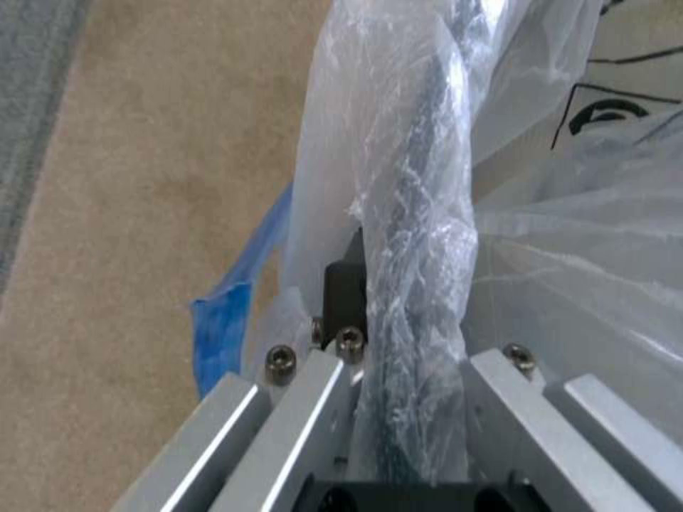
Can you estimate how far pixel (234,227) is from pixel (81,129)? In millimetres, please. 239 mm.
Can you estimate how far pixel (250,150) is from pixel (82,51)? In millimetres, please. 270 mm.
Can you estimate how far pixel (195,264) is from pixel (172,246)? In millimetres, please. 36 mm.
